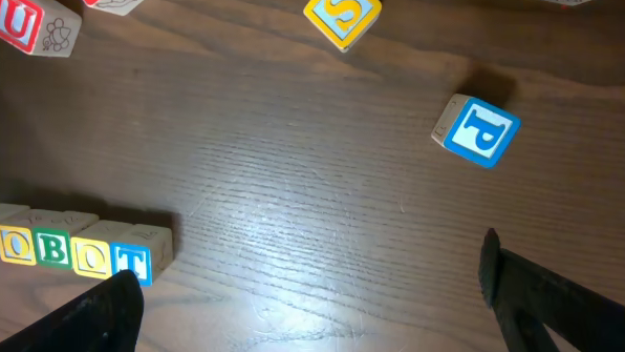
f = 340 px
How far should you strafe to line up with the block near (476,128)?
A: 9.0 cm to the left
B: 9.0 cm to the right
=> B
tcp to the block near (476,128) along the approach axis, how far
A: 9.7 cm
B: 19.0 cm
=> A
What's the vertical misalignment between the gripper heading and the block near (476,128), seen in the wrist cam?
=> 1.4 cm up
